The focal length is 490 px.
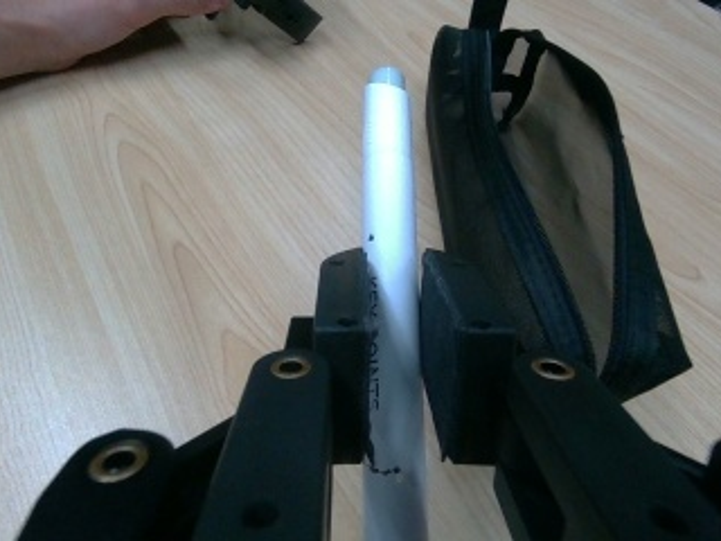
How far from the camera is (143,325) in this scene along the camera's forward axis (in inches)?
8.81

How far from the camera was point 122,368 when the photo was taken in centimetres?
21.2

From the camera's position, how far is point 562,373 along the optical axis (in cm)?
7.4

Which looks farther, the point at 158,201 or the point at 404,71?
the point at 404,71

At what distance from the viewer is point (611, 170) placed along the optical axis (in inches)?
8.05

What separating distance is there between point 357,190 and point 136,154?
0.435 ft

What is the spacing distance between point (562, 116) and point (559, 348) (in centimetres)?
15.7

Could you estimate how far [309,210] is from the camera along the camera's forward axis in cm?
26.9

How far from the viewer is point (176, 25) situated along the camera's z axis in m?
0.36

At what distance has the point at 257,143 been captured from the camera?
11.64 inches

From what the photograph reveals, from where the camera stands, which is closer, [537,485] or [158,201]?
[537,485]

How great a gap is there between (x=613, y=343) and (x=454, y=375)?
109mm

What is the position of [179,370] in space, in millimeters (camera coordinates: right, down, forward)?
(-80, 44, 213)

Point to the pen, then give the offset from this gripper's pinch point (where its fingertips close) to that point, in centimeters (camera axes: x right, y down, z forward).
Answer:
(388, 170), offset (0.2, -3.2, 1.1)

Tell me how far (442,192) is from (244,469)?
0.649ft

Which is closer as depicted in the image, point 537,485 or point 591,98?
point 537,485

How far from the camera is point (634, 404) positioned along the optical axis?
0.22m

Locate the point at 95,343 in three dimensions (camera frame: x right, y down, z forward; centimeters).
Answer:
(-12.0, 3.3, 21.7)
